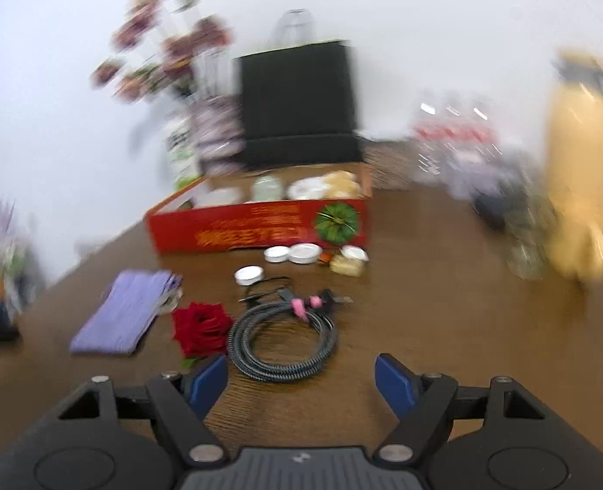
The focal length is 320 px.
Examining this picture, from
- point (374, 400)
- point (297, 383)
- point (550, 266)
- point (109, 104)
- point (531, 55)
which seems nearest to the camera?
point (374, 400)

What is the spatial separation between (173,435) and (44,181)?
156.8cm

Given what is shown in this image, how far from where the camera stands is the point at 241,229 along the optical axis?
42.9cm

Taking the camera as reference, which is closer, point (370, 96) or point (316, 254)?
point (316, 254)

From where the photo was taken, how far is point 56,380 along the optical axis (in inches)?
9.25

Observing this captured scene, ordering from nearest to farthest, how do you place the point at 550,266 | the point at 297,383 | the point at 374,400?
the point at 374,400, the point at 297,383, the point at 550,266

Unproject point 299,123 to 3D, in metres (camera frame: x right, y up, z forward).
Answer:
(-0.005, 0.253, 0.641)

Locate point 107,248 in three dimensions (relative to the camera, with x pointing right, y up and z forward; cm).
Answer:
(-37.9, 0.2, 55.2)

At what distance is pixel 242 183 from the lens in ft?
2.07

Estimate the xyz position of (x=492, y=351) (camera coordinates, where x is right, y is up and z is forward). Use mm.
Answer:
(157, -83, 220)

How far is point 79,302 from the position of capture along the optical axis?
0.37 m

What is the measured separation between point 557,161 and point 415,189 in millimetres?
316

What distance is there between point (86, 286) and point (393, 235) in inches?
18.35

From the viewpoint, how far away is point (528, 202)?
0.33 meters

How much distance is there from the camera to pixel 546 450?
0.04m

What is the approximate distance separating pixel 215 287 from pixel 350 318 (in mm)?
165

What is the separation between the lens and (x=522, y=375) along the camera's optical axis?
191 millimetres

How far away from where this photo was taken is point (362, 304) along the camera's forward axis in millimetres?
303

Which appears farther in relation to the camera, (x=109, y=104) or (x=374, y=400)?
(x=109, y=104)

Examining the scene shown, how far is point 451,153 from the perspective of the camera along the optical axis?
24.40 inches

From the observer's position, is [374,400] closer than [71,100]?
Yes

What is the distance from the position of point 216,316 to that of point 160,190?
2.679ft

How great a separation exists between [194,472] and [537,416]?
0.274ft
